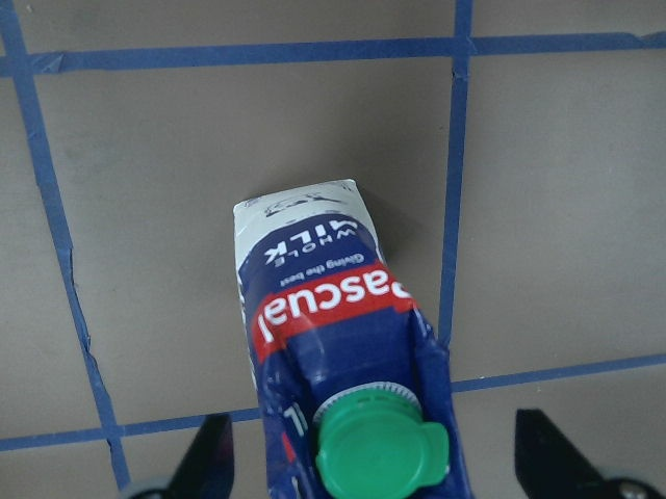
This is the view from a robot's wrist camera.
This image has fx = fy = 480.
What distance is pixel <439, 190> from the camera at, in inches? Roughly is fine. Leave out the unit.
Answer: 12
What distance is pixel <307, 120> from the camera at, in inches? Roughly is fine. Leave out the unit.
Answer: 11
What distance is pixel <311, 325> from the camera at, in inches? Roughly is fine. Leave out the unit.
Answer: 5
